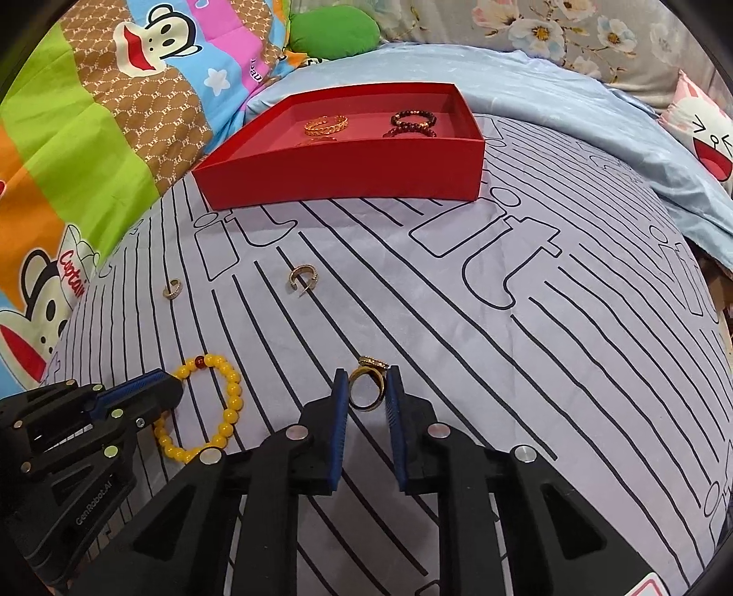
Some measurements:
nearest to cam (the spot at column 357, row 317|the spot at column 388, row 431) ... the spot at column 388, row 431
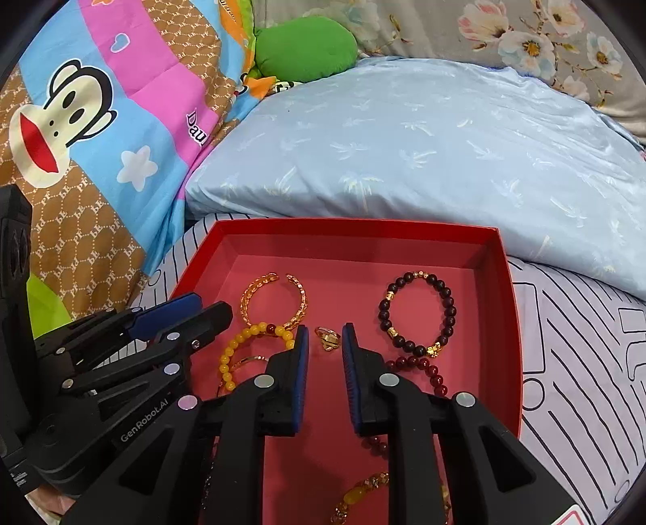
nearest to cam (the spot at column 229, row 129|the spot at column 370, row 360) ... the spot at column 370, row 360
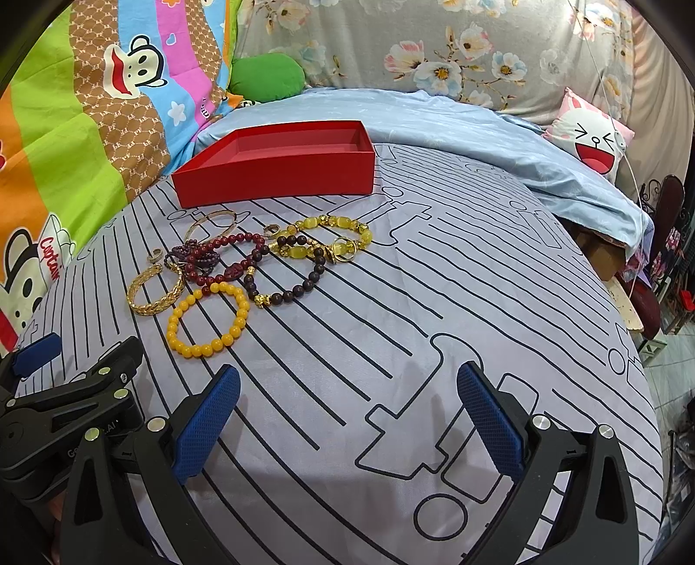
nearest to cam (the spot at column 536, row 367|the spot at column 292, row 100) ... the spot at column 536, row 367
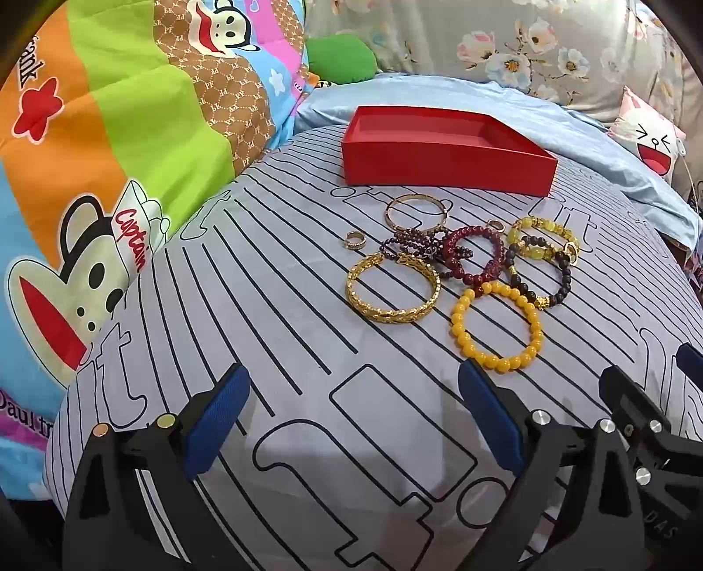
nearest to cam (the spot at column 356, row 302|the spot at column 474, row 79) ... the spot at column 356, row 302
